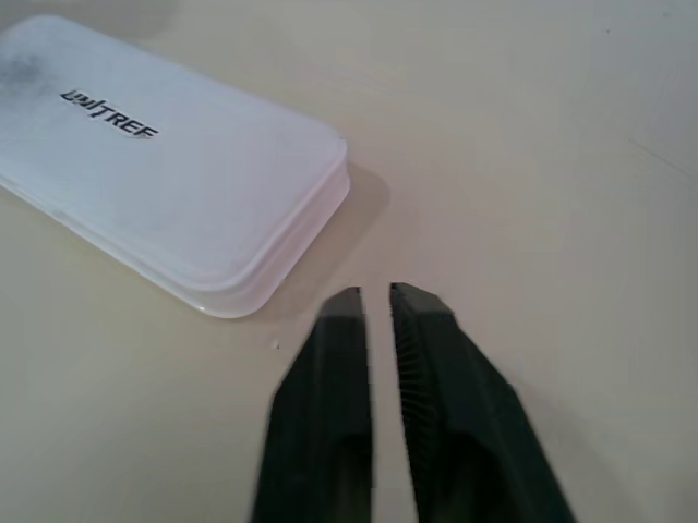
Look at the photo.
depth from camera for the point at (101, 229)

about 14.4 centimetres

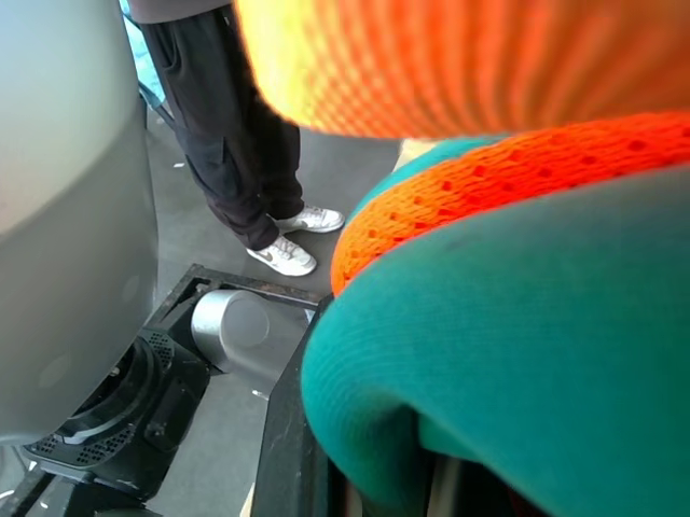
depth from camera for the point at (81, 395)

about 21.2 centimetres

